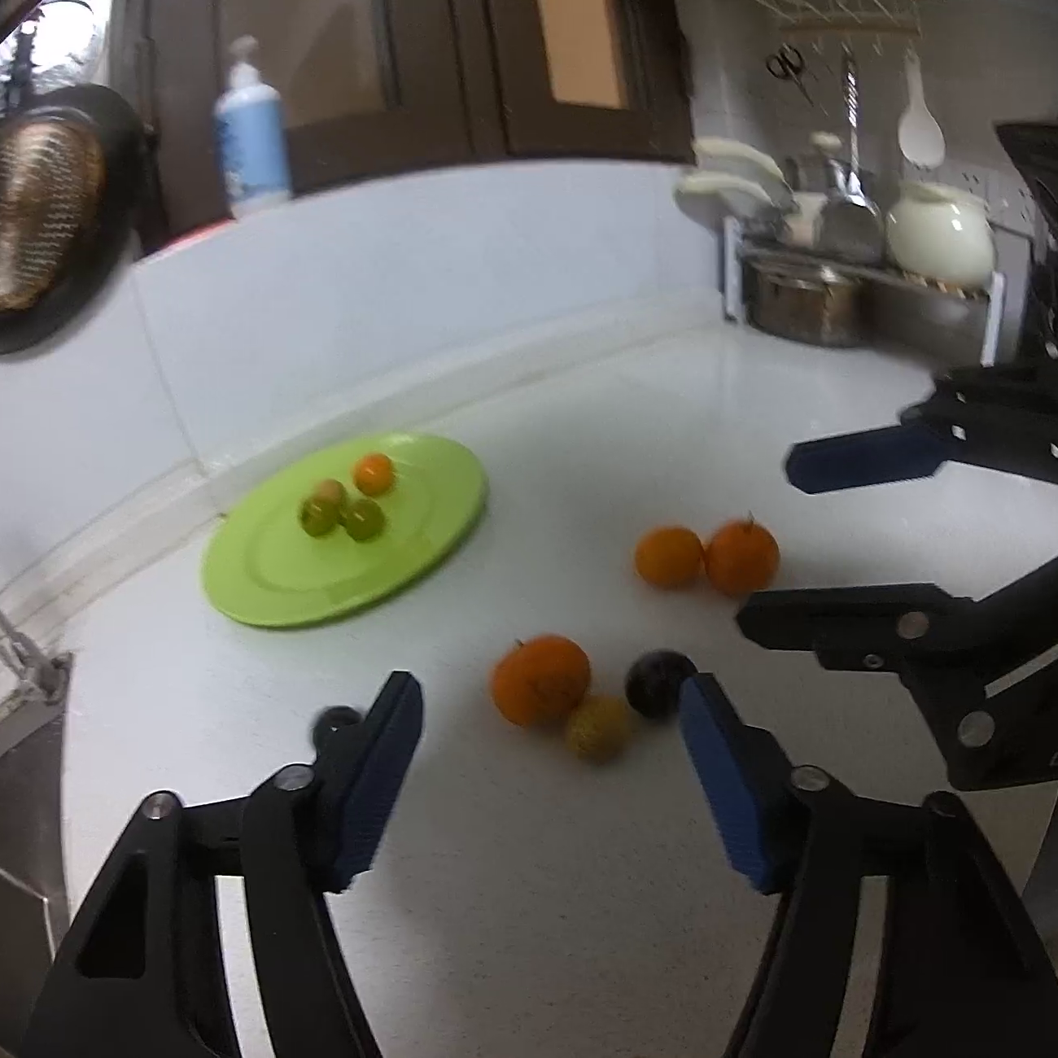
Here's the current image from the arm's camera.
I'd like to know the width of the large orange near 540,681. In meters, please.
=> 0.041 meters
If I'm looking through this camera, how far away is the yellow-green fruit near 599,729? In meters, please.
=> 0.181 meters
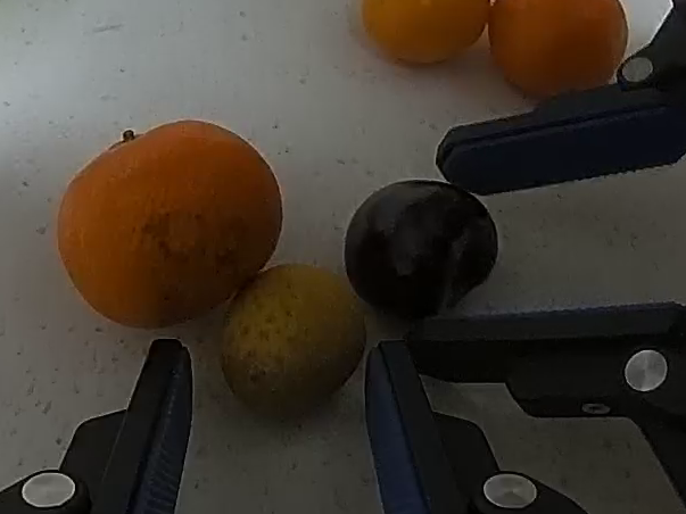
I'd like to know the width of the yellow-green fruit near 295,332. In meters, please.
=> 0.028 meters
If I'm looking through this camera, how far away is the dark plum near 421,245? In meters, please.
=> 0.128 meters
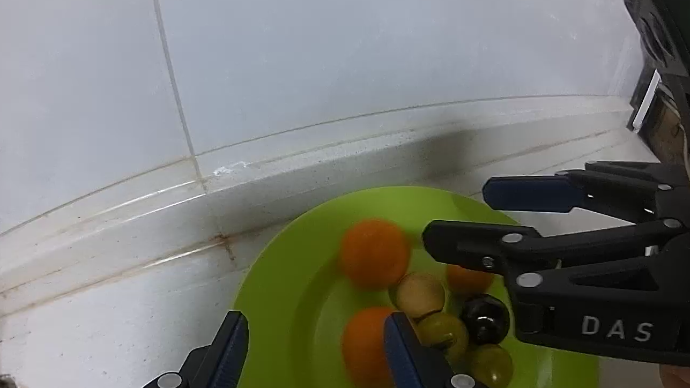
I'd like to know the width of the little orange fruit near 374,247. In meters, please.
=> 0.040 meters
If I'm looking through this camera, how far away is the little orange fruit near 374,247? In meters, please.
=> 0.174 meters
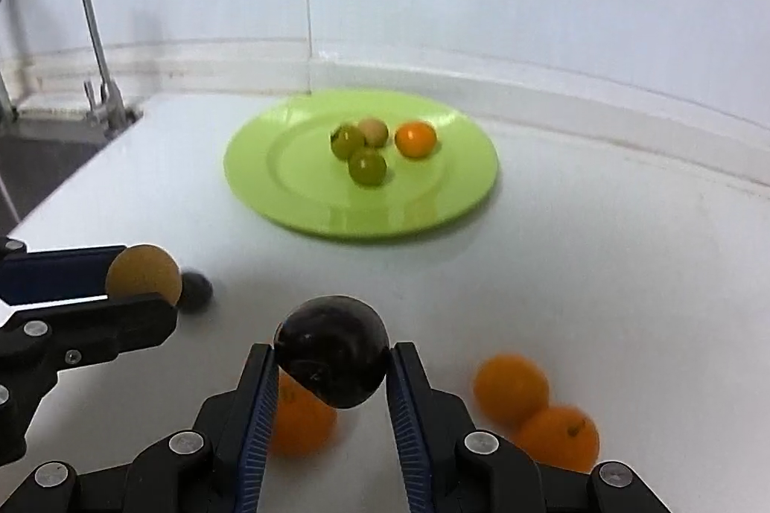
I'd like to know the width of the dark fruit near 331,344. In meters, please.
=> 0.029 meters
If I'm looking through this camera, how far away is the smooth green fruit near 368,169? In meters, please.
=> 0.334 meters
